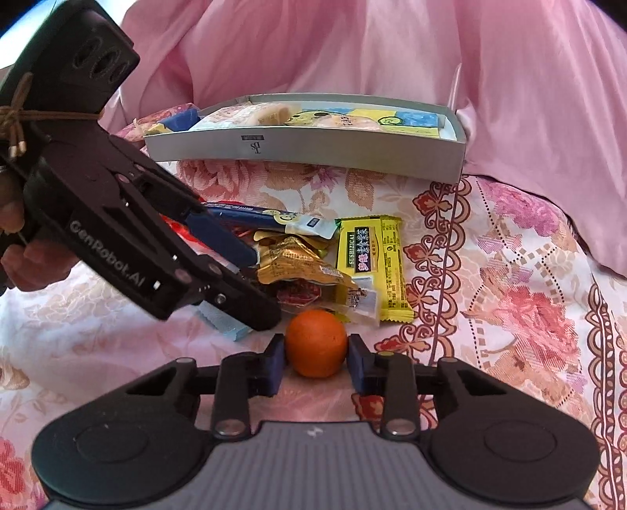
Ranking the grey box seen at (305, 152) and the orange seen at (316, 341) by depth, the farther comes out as the grey box.
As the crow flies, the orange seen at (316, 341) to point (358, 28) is 515 millimeters.
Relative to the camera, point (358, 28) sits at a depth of 363 millimeters.
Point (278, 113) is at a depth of 320 millimeters.
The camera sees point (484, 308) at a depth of 188 millimeters.
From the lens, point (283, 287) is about 180 millimeters away.
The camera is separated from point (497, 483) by 33 millimeters.
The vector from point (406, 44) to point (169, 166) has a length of 391 millimeters.
